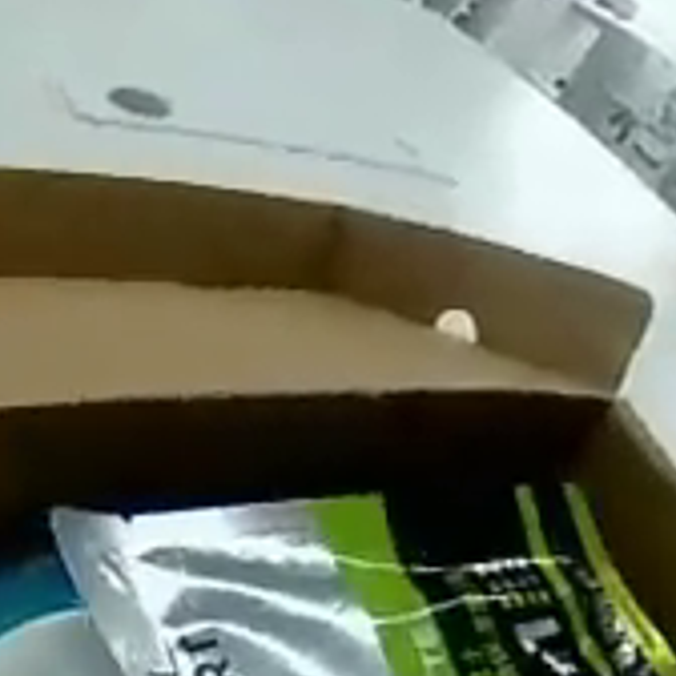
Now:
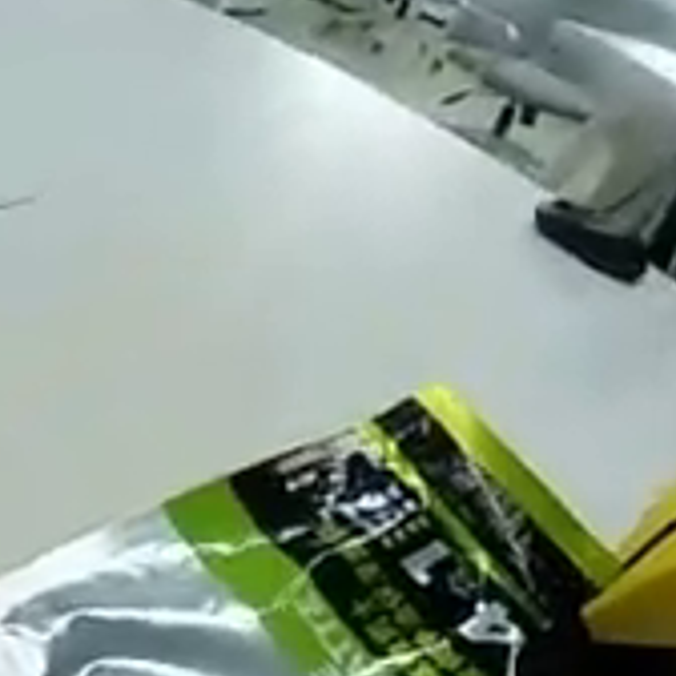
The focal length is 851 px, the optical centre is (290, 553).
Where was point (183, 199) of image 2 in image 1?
[550, 225]
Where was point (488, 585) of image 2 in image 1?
moved
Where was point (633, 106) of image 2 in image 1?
out of view
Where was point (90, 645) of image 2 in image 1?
moved
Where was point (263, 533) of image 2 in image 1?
moved
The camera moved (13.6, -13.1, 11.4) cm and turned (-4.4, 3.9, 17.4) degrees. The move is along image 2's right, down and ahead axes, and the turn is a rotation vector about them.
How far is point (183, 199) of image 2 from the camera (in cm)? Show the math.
Same point in image 1: (550, 225)
Lens distortion: too large to triangulate
Depth ≈ 48.1 cm
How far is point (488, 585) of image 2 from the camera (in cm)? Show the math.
Same point in image 1: it moved, so can't triangulate
Depth ≈ 19.6 cm
